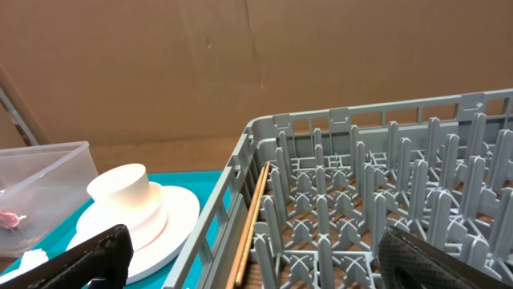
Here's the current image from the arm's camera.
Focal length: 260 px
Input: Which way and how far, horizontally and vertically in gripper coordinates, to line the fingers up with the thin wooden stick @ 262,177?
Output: 0.011 m right, then 0.159 m down
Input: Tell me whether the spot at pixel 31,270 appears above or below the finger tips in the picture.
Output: below
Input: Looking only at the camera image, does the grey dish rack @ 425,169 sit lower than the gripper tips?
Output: no
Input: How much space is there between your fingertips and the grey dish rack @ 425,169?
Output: approx. 0.254 m
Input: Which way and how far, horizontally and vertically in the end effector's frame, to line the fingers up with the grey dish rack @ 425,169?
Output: 0.179 m right, then 0.067 m down
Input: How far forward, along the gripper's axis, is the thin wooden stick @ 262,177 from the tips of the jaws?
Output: approx. 0.296 m
